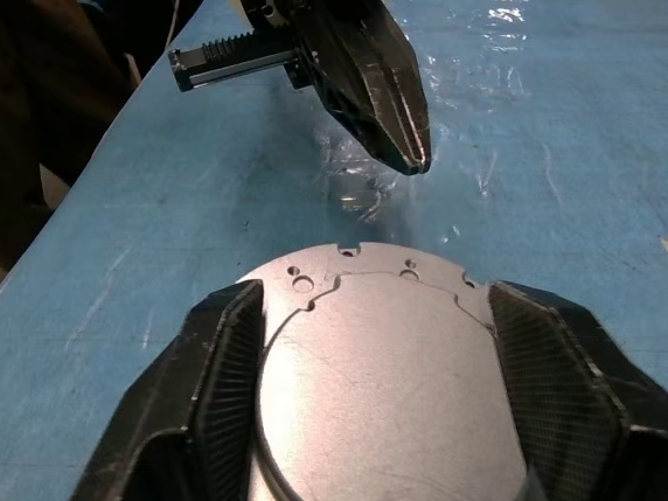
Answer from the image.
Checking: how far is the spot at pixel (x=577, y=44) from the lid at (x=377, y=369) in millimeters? approximately 324 mm
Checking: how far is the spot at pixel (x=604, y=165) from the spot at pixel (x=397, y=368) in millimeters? approximately 191 mm
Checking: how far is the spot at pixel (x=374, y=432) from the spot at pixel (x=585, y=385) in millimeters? approximately 33 mm
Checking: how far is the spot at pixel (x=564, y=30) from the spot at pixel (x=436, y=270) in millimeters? approximately 310 mm
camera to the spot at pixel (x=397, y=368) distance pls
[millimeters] approximately 86 mm
